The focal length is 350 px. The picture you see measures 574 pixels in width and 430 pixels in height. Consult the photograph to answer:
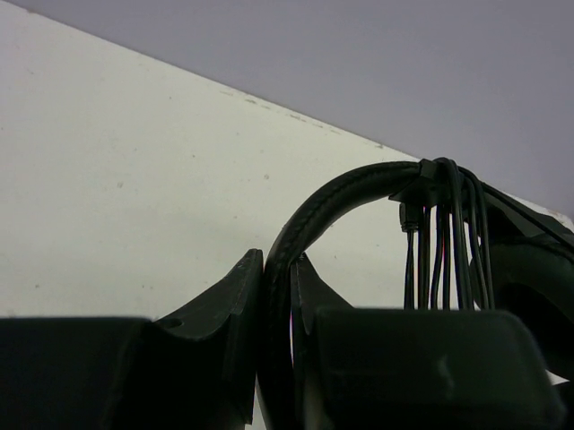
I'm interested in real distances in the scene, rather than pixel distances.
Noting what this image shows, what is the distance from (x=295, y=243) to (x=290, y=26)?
0.44 metres

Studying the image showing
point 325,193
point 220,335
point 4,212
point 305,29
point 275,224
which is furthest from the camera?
point 305,29

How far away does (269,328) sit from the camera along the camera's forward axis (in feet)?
0.38

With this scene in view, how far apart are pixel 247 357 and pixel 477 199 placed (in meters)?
0.13

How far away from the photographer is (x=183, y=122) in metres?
0.47

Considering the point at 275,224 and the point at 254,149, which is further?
the point at 254,149

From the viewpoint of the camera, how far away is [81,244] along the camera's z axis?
336 mm

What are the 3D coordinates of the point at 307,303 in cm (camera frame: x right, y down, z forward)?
(0.4, 2.1, 8.8)

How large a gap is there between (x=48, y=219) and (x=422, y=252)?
0.34 m

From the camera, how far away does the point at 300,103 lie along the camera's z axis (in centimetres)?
56.1

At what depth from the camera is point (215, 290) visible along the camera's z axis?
99 millimetres

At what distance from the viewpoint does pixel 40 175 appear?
1.182 feet

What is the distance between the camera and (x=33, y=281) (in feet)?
1.00

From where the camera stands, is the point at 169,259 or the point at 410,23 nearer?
the point at 169,259

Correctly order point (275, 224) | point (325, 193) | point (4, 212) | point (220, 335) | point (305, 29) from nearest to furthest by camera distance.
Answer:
point (220, 335) → point (325, 193) → point (4, 212) → point (275, 224) → point (305, 29)

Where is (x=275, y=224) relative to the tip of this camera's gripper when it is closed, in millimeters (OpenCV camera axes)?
(-11, -10, 283)

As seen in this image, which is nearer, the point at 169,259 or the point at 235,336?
the point at 235,336

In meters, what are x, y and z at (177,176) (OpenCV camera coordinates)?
(-0.135, -0.052, 0.420)

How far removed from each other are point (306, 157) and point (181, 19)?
256mm

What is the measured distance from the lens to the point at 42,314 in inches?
11.53

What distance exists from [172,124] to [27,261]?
0.775ft

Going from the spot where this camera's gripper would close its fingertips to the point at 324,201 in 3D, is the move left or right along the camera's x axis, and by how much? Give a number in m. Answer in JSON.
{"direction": "right", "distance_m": 0.020}

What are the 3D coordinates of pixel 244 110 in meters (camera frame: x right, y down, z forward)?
(-0.068, -0.165, 0.529)

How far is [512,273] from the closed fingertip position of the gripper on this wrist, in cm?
12.4

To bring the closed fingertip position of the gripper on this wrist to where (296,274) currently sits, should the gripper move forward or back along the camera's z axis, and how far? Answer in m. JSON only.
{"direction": "back", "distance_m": 0.037}

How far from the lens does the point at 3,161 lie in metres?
0.35

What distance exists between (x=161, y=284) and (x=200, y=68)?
1.145ft
